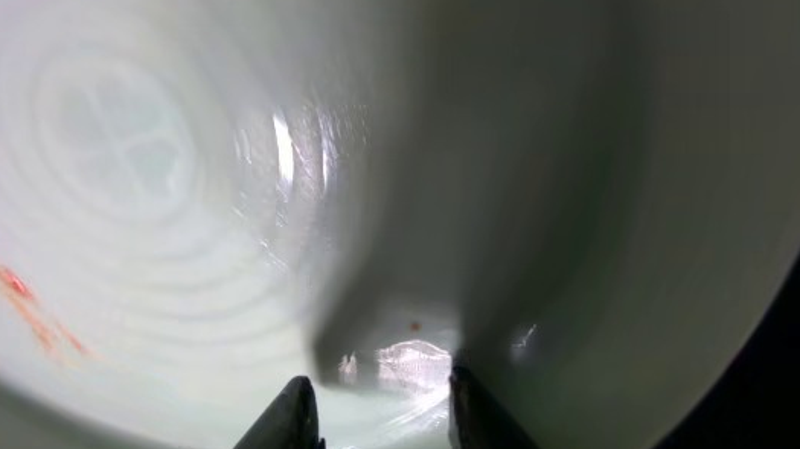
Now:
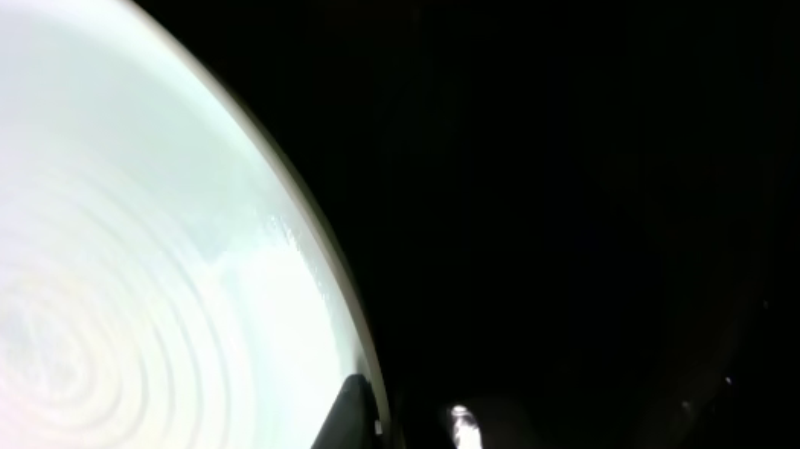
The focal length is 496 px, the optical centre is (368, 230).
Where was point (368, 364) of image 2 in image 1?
moved
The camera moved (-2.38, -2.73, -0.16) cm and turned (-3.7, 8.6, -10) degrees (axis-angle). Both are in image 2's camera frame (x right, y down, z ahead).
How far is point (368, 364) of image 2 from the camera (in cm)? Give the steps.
Same point in image 1: it moved, so can't triangulate
Depth by eye ≈ 9.5 cm
